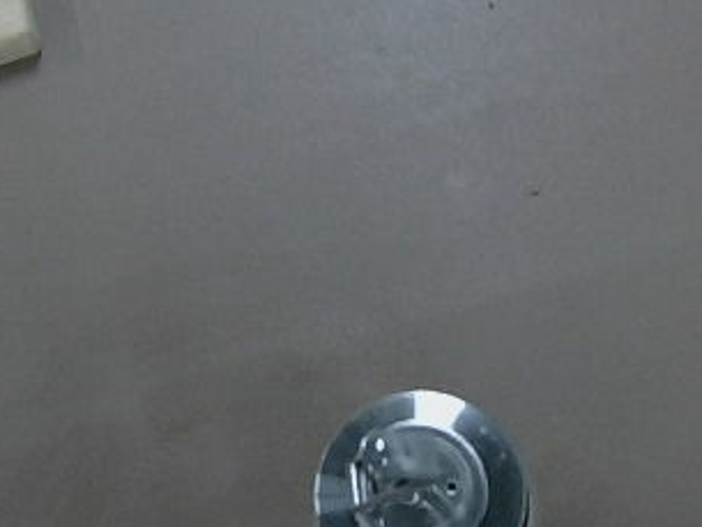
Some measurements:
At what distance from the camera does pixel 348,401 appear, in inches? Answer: 17.0
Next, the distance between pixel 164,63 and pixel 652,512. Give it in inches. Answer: 11.5
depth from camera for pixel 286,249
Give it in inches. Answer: 18.0
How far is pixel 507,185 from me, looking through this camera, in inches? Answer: 18.1
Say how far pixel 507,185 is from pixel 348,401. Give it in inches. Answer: 4.6
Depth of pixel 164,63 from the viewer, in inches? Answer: 19.6
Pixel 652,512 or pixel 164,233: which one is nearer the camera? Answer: pixel 652,512
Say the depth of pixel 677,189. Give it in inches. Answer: 17.7
